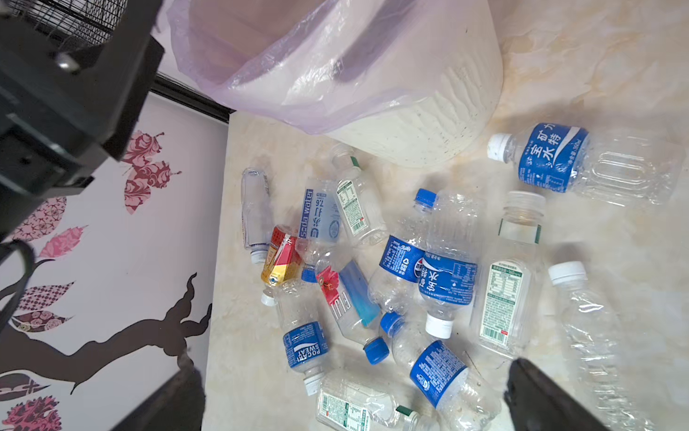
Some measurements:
For this image, determine the depth of the surface at (118, 362).
a) 0.659 m b) 0.360 m
=> a
In this picture, how far from the camera is the surface at (572, 36)?
a) 0.357 m b) 0.231 m c) 0.552 m
=> a
How much depth separates the surface at (308, 18) from the surface at (61, 400)?
a) 0.408 m b) 0.263 m c) 0.631 m d) 0.976 m
=> a
Report the depth value at the surface at (59, 155).
a) 0.249 m b) 0.120 m c) 0.516 m
=> b
The surface at (371, 350) is less than 0.2 m from camera, true?
a) Yes b) No
=> b
Depth of the surface at (668, 112) from the viewer?
a) 0.430 m b) 0.300 m
=> b
